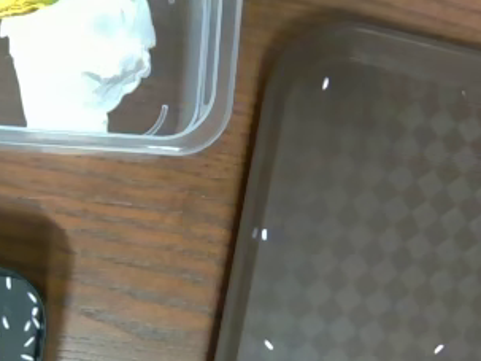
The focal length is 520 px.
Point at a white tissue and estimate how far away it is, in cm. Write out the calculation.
Pixel: (81, 42)
Opposite edges: (10, 40), (154, 40)
Size in the image = 154 - 10 = 144 px
Actual size ≈ 7.0 cm
Distance from the camera = focal length × actual size / size in the image = 520 × 7.0 / 144 = 25.3 cm
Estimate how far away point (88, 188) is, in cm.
27.4
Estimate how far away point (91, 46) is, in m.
0.248
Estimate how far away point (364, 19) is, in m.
0.285
